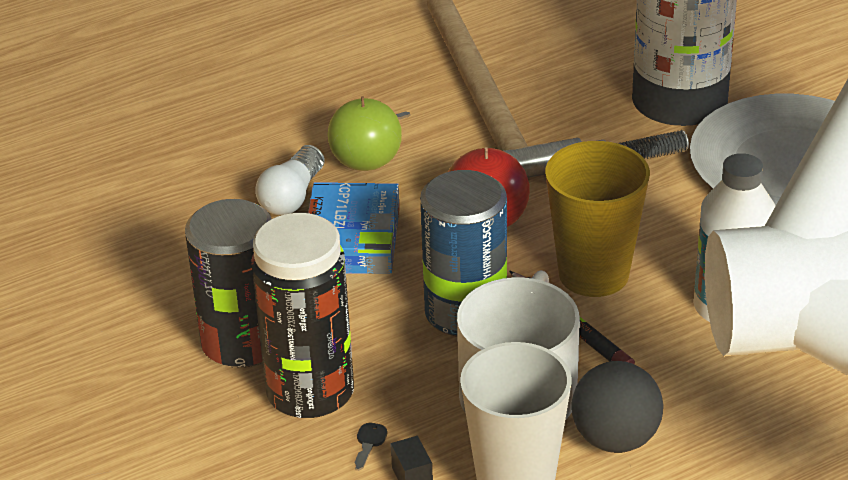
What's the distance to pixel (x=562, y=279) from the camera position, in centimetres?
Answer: 151 centimetres.
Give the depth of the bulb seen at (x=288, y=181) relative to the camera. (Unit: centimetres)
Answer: 157 centimetres.
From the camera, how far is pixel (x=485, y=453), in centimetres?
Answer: 128 centimetres.
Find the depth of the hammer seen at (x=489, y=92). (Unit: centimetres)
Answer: 169 centimetres.
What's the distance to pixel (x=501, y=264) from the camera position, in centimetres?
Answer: 144 centimetres.
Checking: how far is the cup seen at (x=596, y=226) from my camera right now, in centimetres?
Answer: 145 centimetres.
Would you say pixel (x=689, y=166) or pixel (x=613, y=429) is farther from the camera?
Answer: Pixel (x=689, y=166).
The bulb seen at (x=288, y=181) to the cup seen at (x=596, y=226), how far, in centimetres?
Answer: 28 centimetres.
